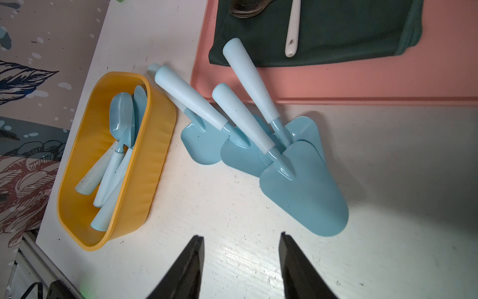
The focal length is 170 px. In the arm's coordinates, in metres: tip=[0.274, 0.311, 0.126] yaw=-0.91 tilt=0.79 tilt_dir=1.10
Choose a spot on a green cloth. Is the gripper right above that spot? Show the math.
Green cloth: at (347, 30)
Spot straight below the gripper: (279, 215)
Error right in the image ≈ 0.091 m
Error up in the image ≈ 0.197 m
Image right, in the arm's axes = (cos(yaw), sin(yaw)) = (cos(-0.91), sin(-0.91)) = (0.614, -0.790)
Image up, in the arm's axes = (-sin(yaw), cos(yaw)) = (0.790, 0.614)
Move = error right * image right + error up * image up = 0.091 * (0.614, -0.790) + 0.197 * (0.790, 0.614) = (0.212, 0.049) m
Goal = tip + move = (0.274, 0.311) + (0.212, 0.049) = (0.486, 0.360) m
Distance to move = sqrt(0.212^2 + 0.049^2) = 0.218 m
Lined up (within 0.02 m)? 0.218 >= 0.02, so no
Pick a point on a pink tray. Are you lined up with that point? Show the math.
Pink tray: at (432, 76)
Spot straight below the gripper: (279, 215)
Error right in the image ≈ 0.156 m
Error up in the image ≈ 0.129 m
Image right, in the arm's axes = (cos(yaw), sin(yaw)) = (cos(-0.91), sin(-0.91)) = (0.614, -0.790)
Image up, in the arm's axes = (-sin(yaw), cos(yaw)) = (0.790, 0.614)
Move = error right * image right + error up * image up = 0.156 * (0.614, -0.790) + 0.129 * (0.790, 0.614) = (0.198, -0.044) m
Goal = tip + move = (0.274, 0.311) + (0.198, -0.044) = (0.472, 0.267) m
Distance to move = sqrt(0.198^2 + (-0.044)^2) = 0.203 m
Lined up (within 0.02 m)? 0.203 >= 0.02, so no
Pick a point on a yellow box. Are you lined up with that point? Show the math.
Yellow box: at (77, 211)
Spot straight below the gripper: (279, 215)
Error right in the image ≈ -0.332 m
Error up in the image ≈ -0.007 m (measured parallel to the ground, though from here the point appears above the landing spot)
Image right, in the arm's axes = (cos(yaw), sin(yaw)) = (cos(-0.91), sin(-0.91)) = (0.614, -0.790)
Image up, in the arm's axes = (-sin(yaw), cos(yaw)) = (0.790, 0.614)
Move = error right * image right + error up * image up = -0.332 * (0.614, -0.790) + (-0.007) * (0.790, 0.614) = (-0.209, 0.258) m
Goal = tip + move = (0.274, 0.311) + (-0.209, 0.258) = (0.065, 0.569) m
Distance to move = sqrt((-0.209)^2 + 0.258^2) = 0.332 m
Lined up (within 0.02 m)? 0.332 >= 0.02, so no
